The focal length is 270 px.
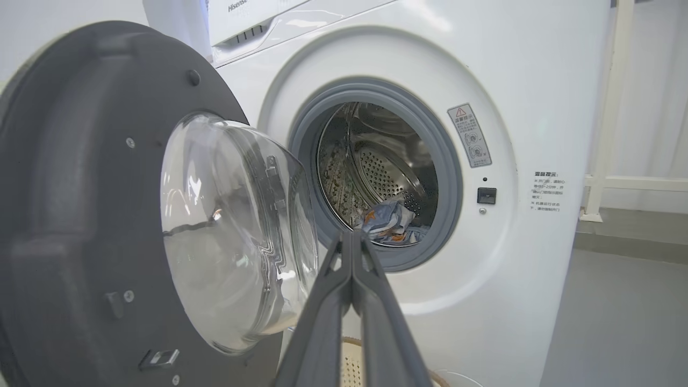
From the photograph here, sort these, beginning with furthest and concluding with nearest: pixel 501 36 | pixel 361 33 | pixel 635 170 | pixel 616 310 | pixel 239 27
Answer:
pixel 635 170 > pixel 616 310 > pixel 239 27 > pixel 361 33 > pixel 501 36

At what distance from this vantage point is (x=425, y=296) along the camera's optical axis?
1.467 ft

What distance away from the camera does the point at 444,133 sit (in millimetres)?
348

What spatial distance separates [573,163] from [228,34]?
20.98 inches

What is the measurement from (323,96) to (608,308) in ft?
2.994

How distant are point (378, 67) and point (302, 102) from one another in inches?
5.77

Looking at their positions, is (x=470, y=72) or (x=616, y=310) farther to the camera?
(x=616, y=310)

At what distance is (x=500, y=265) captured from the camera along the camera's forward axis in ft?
1.126

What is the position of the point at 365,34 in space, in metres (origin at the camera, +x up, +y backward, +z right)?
(0.207, -0.341, 0.029)

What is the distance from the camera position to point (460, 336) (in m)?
0.413

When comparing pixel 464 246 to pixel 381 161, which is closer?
pixel 464 246

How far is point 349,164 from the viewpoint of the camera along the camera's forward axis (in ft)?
2.571

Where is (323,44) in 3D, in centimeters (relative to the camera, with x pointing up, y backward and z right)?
(21.4, -37.7, -2.8)

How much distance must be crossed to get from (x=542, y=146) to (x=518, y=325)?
24.5 cm

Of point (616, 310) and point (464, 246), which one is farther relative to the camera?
point (616, 310)

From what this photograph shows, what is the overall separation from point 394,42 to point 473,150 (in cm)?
16.9

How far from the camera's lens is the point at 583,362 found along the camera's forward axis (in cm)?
54.0

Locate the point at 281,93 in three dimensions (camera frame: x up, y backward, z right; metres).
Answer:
(0.172, -0.455, -0.106)

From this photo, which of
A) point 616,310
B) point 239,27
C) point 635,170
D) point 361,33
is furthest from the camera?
point 635,170

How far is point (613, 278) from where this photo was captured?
78.0cm

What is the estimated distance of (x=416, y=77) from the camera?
0.338 m

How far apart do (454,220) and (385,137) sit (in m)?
0.383

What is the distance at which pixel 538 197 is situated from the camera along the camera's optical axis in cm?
29.5
